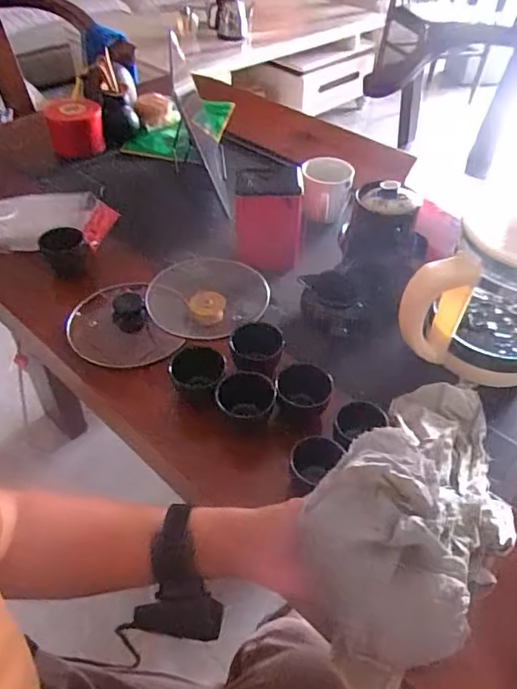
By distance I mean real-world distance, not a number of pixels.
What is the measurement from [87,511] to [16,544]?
0.061 metres

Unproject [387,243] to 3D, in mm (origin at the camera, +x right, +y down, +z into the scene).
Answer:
(170, -133, 692)

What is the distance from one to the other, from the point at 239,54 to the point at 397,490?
8.335 ft

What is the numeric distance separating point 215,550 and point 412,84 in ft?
5.582

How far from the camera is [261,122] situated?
1.224 m

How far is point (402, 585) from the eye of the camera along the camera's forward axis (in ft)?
1.234

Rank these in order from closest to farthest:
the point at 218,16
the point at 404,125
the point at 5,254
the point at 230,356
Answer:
the point at 230,356 → the point at 5,254 → the point at 404,125 → the point at 218,16

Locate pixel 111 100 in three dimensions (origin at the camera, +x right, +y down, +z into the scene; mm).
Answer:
(-299, -497, 1067)

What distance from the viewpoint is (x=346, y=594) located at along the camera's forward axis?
0.388m

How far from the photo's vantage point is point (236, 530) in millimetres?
446

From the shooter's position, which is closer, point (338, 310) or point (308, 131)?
point (338, 310)

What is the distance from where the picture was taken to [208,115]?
1152 millimetres

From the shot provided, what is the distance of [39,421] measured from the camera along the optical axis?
144.5cm

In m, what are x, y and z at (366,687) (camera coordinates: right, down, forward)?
(0.081, 0.259, 0.396)

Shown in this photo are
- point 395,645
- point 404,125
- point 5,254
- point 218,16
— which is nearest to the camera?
point 395,645

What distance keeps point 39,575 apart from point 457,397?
456 mm

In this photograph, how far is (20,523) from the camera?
1.452 feet

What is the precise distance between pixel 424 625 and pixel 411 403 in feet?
0.870

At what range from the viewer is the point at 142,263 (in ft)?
2.515

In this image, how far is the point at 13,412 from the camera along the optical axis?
4.727 ft

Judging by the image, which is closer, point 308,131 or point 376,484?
point 376,484

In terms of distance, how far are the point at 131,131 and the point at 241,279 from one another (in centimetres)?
57.3

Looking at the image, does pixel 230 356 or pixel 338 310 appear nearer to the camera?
pixel 230 356
